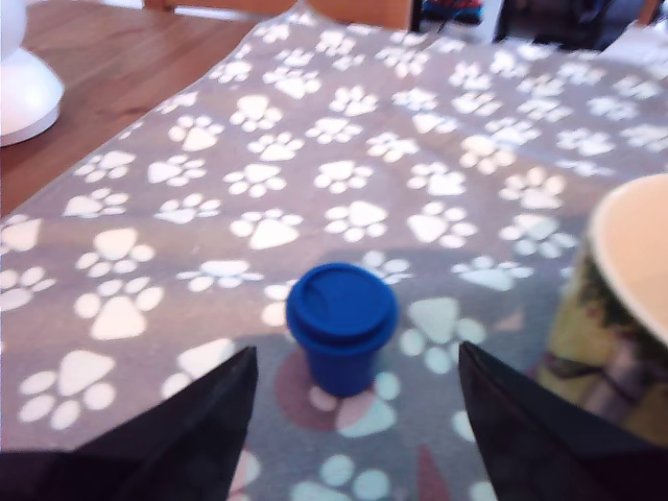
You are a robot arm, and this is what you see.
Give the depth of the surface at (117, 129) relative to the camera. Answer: 31.7 cm
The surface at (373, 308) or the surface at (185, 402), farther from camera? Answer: the surface at (373, 308)
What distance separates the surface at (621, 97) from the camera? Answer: 34.8 cm
